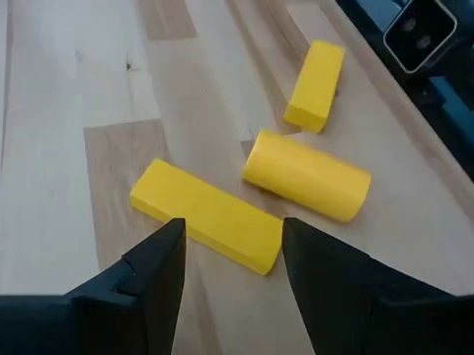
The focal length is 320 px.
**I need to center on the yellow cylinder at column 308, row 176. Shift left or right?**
With the gripper as reference, the yellow cylinder at column 308, row 176 sits to the right.

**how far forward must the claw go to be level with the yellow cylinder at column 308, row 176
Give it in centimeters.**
For the fingertips to be even with the yellow cylinder at column 308, row 176, the arm must advance 5.2 centimetres.

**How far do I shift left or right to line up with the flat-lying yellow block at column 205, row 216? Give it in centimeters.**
To be in line with the flat-lying yellow block at column 205, row 216, the fingertips should slide 0.9 centimetres to the left.

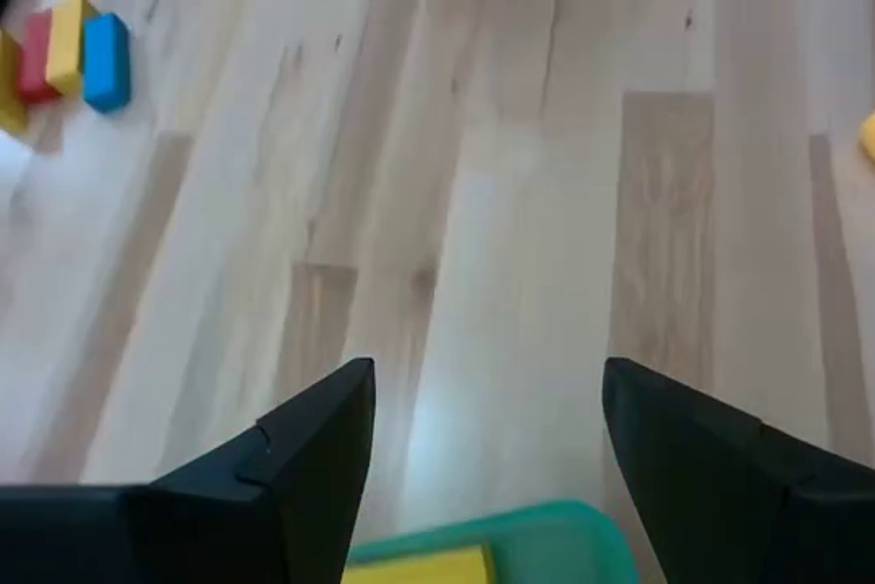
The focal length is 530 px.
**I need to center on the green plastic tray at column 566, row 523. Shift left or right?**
With the gripper as reference, the green plastic tray sits to the right.

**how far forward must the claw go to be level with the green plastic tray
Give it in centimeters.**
For the fingertips to be even with the green plastic tray, the arm must advance 8.1 centimetres.

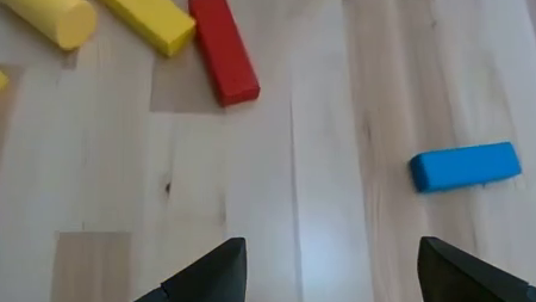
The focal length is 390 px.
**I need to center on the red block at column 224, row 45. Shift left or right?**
With the gripper as reference, the red block at column 224, row 45 sits to the left.

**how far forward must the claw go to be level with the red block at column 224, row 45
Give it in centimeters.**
For the fingertips to be even with the red block at column 224, row 45, the arm must advance 16.4 centimetres.

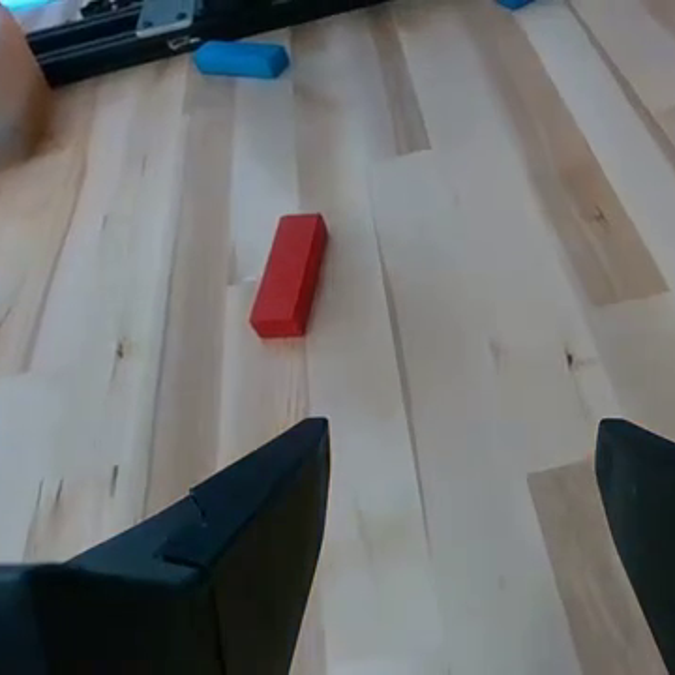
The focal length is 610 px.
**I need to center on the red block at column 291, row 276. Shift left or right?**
With the gripper as reference, the red block at column 291, row 276 sits to the left.

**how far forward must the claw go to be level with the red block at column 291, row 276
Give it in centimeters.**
For the fingertips to be even with the red block at column 291, row 276, the arm must advance 20.7 centimetres.

